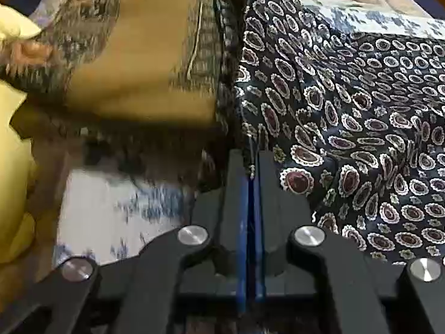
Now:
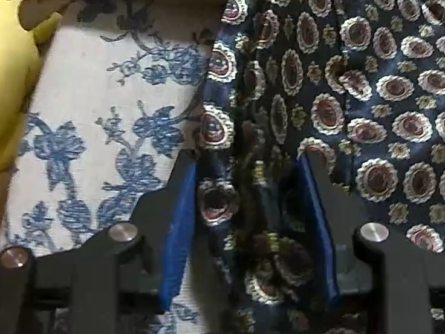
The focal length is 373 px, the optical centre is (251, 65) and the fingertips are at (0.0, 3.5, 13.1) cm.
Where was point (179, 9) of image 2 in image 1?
[166, 155]
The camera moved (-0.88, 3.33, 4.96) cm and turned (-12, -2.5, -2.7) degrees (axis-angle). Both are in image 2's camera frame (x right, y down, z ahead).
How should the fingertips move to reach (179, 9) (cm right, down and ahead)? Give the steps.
Same point in image 1: (166, 155)
Lens distortion: too large to triangulate
Estimated depth: about 18.2 cm
Right of the camera = (x - centre x) * depth / focal length = (179 - 251) * 18.2 / 373 = -3.5 cm
Down from the camera = (y - centre y) * depth / focal length = (9 - 65) * 18.2 / 373 = -2.7 cm
Offset = (right, down, depth) - fingertips = (-3.5, -2.7, 18.2) - (0.0, 3.5, 13.1) = (-3.5, -6.2, 5.1) cm
Would the fingertips close on that exact spot? no
